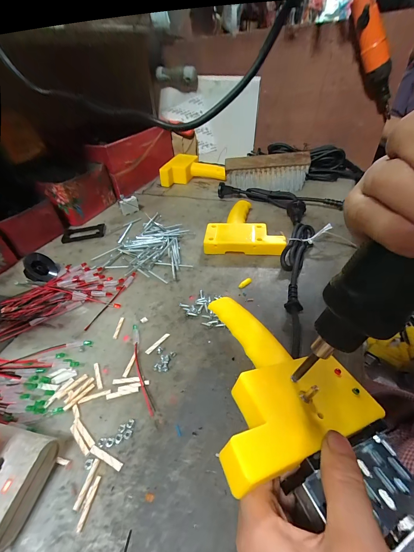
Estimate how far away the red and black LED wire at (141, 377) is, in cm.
25.5
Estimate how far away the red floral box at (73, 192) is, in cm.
51.4
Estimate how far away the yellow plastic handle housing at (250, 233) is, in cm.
43.1
